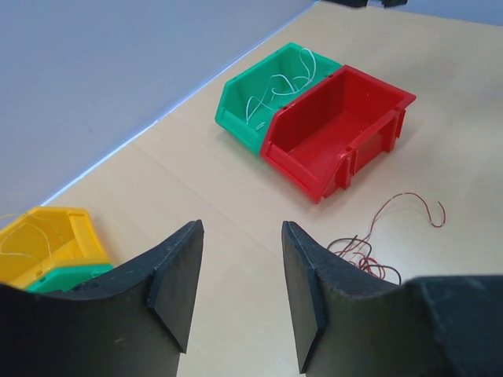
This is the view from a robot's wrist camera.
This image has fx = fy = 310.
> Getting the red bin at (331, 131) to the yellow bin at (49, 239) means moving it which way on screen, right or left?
Left.
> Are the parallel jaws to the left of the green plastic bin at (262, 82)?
Yep.
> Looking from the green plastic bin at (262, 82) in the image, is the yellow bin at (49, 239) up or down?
Down.
